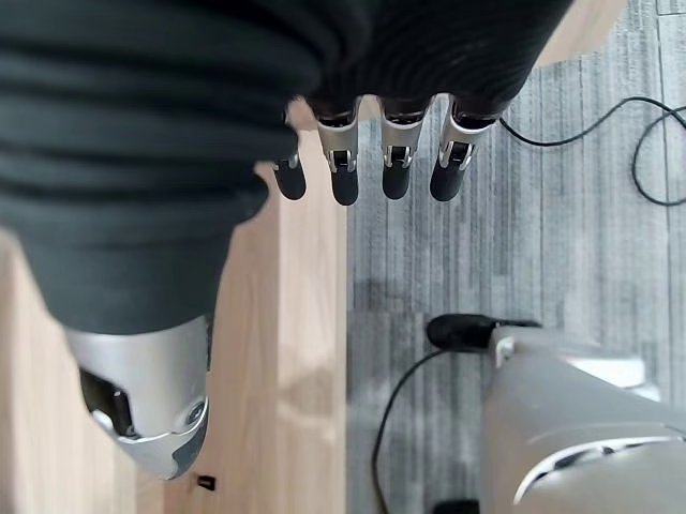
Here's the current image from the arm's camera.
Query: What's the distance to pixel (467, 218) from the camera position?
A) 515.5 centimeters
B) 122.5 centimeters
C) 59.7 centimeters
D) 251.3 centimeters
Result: C)
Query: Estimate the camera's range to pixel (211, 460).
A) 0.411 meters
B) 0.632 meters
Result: B)
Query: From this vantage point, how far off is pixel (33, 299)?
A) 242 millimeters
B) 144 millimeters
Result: A)
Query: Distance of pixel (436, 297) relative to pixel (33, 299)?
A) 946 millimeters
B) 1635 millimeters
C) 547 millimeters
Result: C)
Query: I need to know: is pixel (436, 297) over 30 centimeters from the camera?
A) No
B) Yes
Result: B)
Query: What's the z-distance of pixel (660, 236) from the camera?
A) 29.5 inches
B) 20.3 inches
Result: B)
